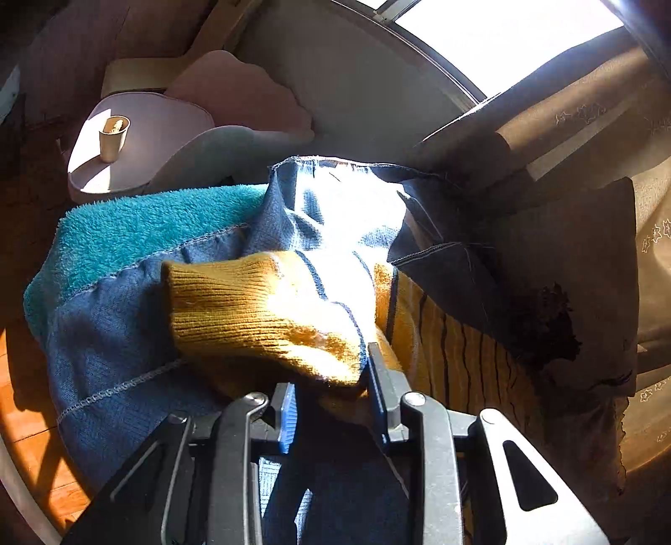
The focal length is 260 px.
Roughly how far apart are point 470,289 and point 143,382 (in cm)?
30.9

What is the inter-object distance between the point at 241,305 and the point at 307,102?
0.746 metres

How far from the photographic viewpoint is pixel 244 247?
0.119 metres

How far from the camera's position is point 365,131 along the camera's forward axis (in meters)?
0.550

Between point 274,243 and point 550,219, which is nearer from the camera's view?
point 274,243

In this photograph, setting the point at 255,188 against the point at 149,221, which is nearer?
the point at 149,221

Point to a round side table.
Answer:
(138,142)

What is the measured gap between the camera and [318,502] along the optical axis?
0.286ft

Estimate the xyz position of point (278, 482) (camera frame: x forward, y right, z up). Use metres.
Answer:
(0.083, -0.024, -0.085)

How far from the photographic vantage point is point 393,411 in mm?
72

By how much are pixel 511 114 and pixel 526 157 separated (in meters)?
0.100

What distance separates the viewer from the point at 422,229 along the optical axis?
0.252 m

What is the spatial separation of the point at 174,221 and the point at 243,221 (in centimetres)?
3.7

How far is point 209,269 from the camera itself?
0.088 metres

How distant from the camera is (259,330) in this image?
8.3 cm

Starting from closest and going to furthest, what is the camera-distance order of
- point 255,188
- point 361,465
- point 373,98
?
point 361,465 → point 255,188 → point 373,98

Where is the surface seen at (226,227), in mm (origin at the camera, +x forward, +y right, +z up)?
(119, -54, 27)

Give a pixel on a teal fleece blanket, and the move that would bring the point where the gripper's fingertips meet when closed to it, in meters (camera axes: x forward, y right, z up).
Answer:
[138, 231], offset (-0.042, -0.086, 0.057)

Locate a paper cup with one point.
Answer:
[113,136]

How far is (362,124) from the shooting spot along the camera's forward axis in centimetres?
54.7
